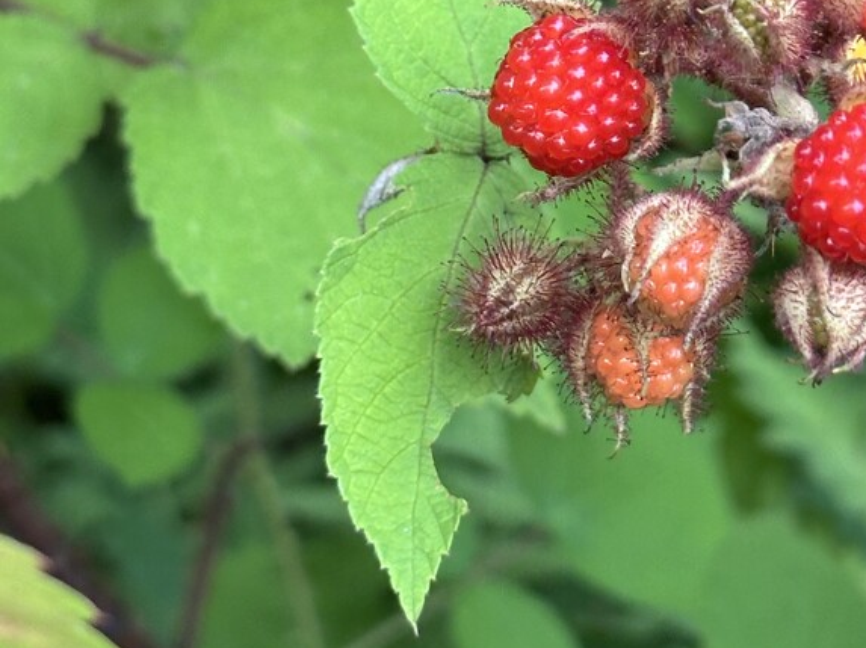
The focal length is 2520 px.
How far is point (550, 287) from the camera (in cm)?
18.8
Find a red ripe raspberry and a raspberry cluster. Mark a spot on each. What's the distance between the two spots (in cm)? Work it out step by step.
Red ripe raspberry: at (569, 95), depth ~ 18.4 cm
Raspberry cluster: at (765, 150), depth ~ 18.9 cm
Offset across the image ~ 1.5 cm
Depth offset = 18.9 - 18.4 = 0.5 cm
Distance = sqrt(offset across the image**2 + depth offset**2) = sqrt(1.5**2 + 0.5**2) = 1.6 cm
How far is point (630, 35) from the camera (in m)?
0.191
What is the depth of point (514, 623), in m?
0.295
